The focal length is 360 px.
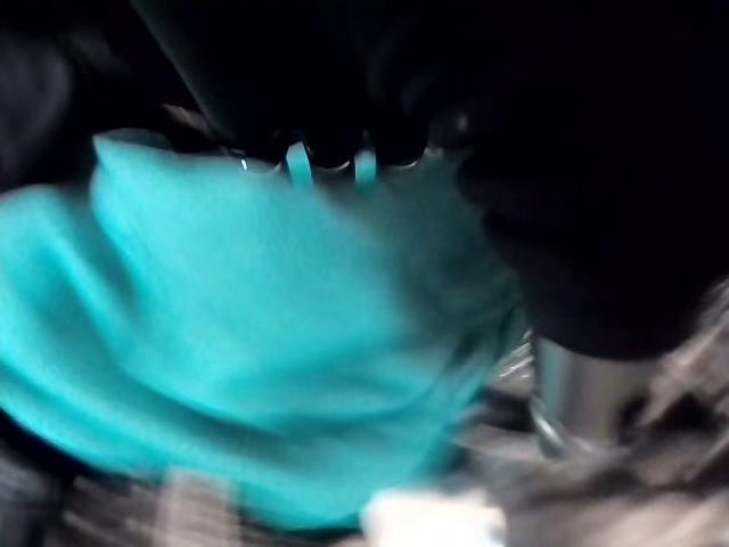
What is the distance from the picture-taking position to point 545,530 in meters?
0.179

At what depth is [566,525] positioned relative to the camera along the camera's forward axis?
0.180m

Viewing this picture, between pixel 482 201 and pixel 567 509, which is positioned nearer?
pixel 482 201

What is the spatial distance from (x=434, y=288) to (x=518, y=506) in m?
0.137

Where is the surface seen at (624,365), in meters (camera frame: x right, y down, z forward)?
(0.067, 0.019, 0.095)

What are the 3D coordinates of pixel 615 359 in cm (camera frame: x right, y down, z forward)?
(6.4, 1.7, 9.4)

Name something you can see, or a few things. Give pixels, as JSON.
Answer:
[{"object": "teal cloth", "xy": [252, 343]}]

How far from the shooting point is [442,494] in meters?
0.185

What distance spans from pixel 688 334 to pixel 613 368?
34mm

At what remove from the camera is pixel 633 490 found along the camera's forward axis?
0.182 meters

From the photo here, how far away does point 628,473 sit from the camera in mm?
185

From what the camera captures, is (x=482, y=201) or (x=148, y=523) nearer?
(x=482, y=201)

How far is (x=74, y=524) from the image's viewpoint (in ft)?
0.413

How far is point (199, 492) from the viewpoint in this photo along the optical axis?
124mm

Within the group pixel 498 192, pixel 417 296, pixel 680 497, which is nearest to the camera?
pixel 498 192

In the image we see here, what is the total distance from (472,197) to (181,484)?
0.132m

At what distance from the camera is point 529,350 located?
118 mm
